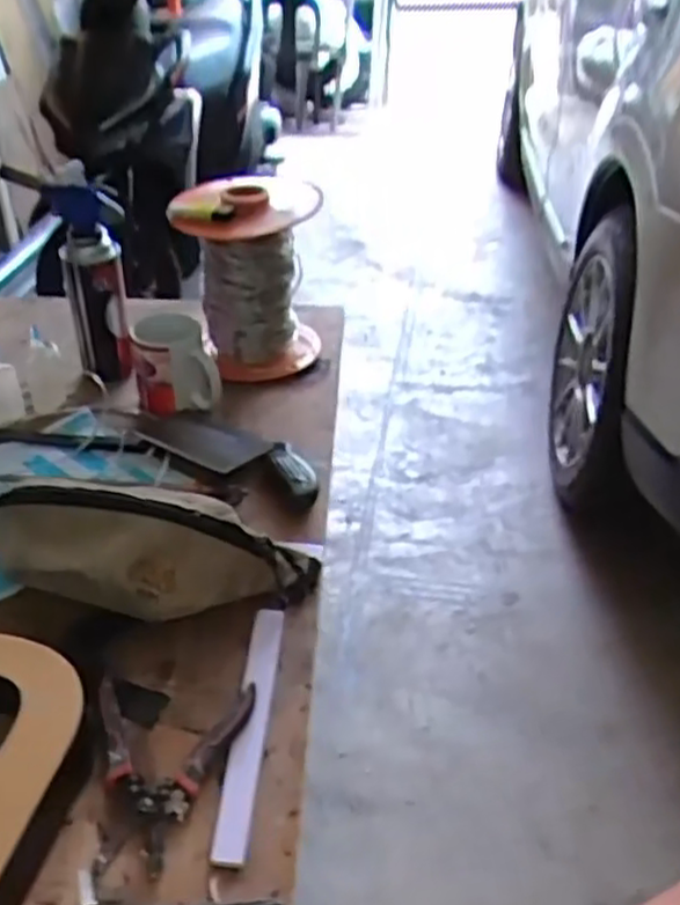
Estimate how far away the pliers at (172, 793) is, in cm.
59.3
